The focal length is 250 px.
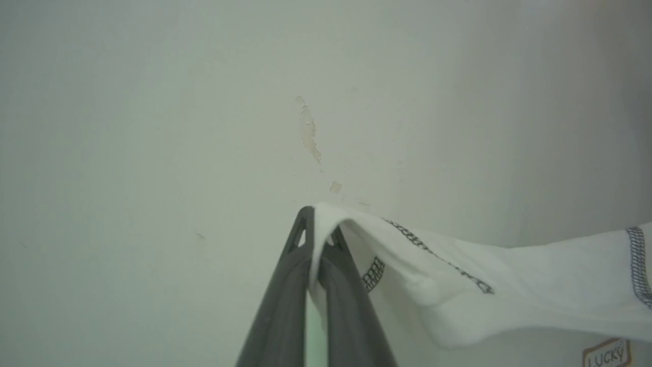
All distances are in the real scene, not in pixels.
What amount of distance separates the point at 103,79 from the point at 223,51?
0.143 m

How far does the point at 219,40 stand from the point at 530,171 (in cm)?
54.0

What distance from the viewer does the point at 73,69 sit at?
271 mm

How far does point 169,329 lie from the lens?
0.292 meters

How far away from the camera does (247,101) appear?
1.085 ft

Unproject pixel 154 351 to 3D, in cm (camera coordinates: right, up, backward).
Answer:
(-20.5, -21.0, -28.7)

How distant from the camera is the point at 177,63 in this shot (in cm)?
30.7

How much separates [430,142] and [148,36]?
420 mm

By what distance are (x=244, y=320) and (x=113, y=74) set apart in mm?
338

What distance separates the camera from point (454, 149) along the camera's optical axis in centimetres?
41.1

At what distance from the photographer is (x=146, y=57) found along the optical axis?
0.973 ft

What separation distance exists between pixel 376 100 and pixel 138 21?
33.3cm

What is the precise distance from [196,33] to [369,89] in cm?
25.0

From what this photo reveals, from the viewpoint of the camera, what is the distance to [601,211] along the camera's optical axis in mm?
389

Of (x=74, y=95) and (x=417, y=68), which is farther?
(x=417, y=68)

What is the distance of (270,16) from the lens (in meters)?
0.346

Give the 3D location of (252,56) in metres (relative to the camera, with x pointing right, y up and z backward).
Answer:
(-0.098, 0.163, -0.335)

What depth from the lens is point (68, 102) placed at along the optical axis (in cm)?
26.8

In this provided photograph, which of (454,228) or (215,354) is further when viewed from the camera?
(454,228)

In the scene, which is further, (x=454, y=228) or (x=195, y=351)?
(x=454, y=228)

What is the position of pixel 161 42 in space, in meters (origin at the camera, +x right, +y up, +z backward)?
(-0.205, 0.169, -0.303)
